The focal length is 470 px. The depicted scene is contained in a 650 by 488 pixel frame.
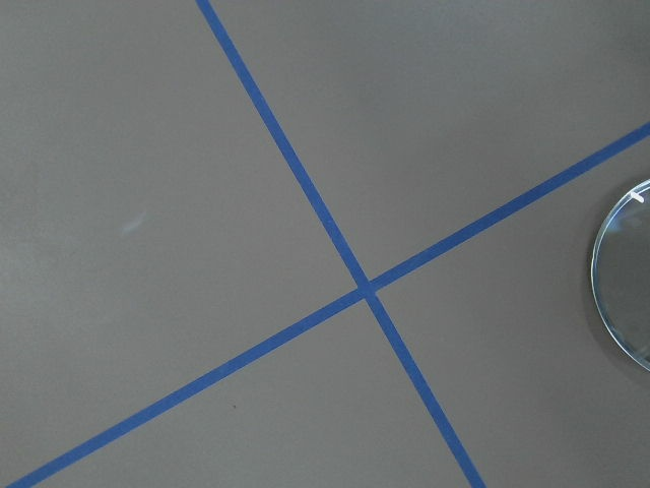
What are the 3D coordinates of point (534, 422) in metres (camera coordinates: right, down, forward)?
(0.169, 0.143, 0.380)

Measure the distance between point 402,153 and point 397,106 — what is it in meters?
0.041

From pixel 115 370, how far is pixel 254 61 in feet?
0.933

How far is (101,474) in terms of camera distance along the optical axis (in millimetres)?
380

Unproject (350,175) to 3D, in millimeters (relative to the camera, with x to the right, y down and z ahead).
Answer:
(22, -60, 398)

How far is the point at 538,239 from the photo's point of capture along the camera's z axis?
39.2 centimetres

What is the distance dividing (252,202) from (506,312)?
0.752 ft

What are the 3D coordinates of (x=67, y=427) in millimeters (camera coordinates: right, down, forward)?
(-210, 148, 383)

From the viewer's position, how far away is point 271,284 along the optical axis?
39.1cm

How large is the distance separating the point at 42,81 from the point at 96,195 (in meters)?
0.113

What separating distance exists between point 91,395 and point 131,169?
190 mm

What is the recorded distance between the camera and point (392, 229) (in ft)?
1.292

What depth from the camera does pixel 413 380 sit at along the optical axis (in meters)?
0.383

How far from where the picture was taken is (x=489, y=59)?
1.330ft

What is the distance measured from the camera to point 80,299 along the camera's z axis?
39.1cm

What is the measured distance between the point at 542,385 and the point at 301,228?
23.5 centimetres

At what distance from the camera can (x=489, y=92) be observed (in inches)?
15.86

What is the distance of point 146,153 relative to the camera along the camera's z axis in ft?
1.313
